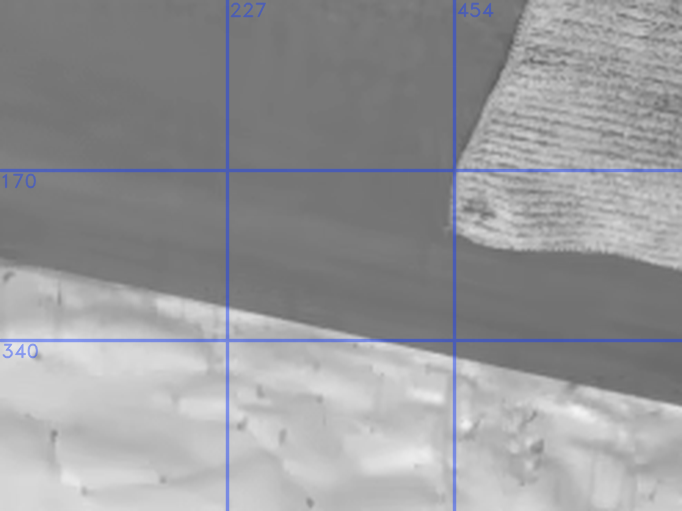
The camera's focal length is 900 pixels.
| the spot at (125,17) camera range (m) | 0.386 |
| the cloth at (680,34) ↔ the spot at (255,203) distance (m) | 0.252 |
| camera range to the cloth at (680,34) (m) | 0.325 |
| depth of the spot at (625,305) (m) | 0.513 |
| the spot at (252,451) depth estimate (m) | 0.601 |
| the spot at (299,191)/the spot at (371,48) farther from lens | spot at (299,191) |
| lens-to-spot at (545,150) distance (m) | 0.399 |
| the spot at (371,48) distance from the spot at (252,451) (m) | 0.325 |
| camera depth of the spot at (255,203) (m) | 0.500 |
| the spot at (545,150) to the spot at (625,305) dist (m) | 0.154 |
